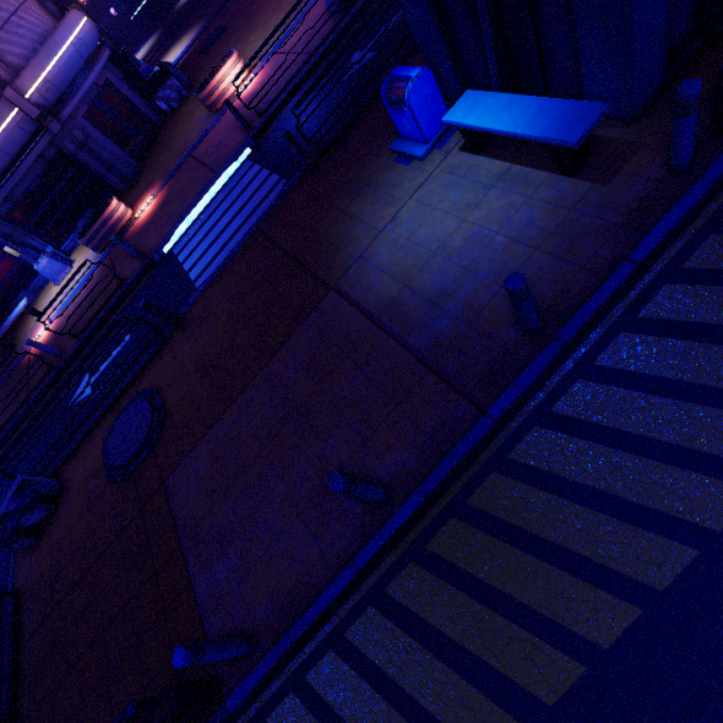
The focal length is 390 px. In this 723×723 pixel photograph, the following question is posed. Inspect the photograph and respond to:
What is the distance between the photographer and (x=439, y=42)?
6.77 m

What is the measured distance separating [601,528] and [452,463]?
5.27 ft

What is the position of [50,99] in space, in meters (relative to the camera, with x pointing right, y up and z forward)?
(-11.66, 9.83, 14.69)

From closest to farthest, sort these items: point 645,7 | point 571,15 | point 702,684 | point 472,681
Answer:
point 702,684 < point 472,681 < point 645,7 < point 571,15

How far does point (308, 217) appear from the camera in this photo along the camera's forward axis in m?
8.81

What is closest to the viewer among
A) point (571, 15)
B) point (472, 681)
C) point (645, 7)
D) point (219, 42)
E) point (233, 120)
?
point (472, 681)

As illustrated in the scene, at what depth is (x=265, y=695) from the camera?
5057 mm

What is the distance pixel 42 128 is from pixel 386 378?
18.3 metres

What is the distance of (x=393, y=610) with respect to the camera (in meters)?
4.65

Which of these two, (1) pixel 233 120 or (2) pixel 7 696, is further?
(1) pixel 233 120

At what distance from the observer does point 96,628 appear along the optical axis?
6.96 m

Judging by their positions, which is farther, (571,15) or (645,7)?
(571,15)

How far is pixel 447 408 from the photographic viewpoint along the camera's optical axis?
5125 millimetres

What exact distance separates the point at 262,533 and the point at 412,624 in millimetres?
2518

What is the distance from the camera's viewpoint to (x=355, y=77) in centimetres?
1082

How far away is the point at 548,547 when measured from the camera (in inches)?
161

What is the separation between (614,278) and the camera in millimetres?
4670

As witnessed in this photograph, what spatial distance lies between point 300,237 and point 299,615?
7019mm

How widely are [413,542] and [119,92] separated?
22.8m

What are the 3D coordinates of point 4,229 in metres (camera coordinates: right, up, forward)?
(-14.81, 5.47, 16.28)

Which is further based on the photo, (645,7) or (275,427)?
(275,427)

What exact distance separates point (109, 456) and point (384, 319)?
7144mm

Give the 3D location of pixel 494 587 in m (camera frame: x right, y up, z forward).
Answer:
(1.43, -2.42, 4.21)
